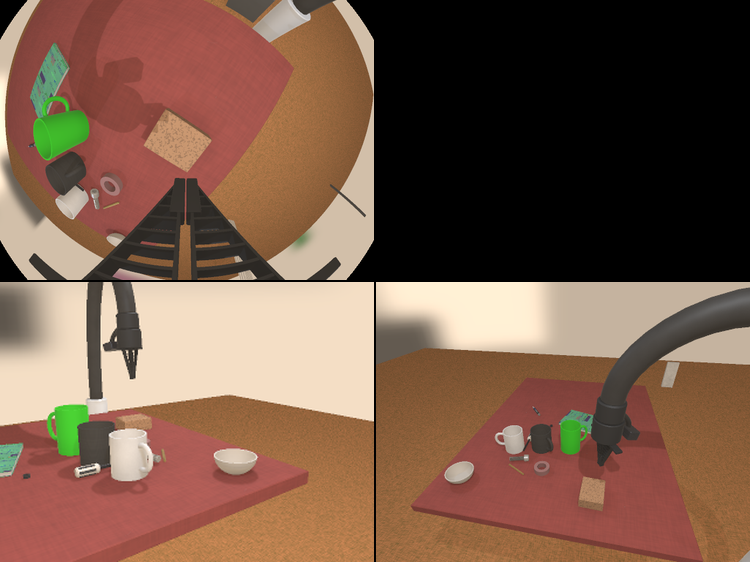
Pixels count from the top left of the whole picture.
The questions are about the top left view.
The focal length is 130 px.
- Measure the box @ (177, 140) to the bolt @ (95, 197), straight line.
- 28.2cm
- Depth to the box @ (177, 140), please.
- 20.9cm
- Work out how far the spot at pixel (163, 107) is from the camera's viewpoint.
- 22.8cm
